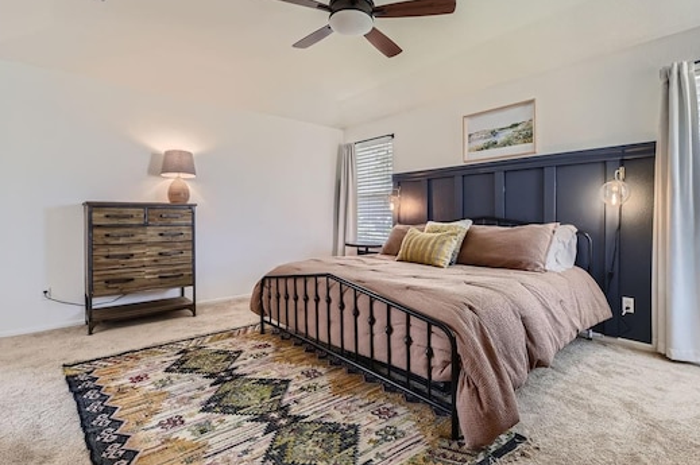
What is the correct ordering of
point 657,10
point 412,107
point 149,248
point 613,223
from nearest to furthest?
point 657,10 → point 613,223 → point 149,248 → point 412,107

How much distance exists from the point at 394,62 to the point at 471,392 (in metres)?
3.43

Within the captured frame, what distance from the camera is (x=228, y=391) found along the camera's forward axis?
225cm

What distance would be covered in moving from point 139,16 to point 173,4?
0.40 meters

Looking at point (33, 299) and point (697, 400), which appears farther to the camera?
point (33, 299)

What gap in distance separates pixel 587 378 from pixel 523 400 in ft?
2.09

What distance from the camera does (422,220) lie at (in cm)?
451

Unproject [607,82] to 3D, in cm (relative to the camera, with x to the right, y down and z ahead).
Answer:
(224, -131, 307)

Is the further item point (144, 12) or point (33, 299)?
point (33, 299)

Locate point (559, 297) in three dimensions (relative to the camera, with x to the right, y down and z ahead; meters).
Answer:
(1.42, 0.43, 2.48)

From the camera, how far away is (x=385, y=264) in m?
3.15

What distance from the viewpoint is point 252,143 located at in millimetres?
4848

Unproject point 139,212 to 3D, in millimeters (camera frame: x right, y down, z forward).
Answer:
(-2162, -217, 3630)

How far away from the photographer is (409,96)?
14.5 feet

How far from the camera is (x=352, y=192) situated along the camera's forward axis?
555 cm

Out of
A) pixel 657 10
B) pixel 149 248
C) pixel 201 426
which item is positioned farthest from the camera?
pixel 149 248

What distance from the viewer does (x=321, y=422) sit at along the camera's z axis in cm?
192

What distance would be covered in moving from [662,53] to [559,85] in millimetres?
747

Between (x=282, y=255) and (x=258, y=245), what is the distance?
0.42 m

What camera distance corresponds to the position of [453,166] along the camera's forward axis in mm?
4200

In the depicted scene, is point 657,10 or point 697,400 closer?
point 697,400

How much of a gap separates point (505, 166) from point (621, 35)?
4.53 feet

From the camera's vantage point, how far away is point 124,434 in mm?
1817
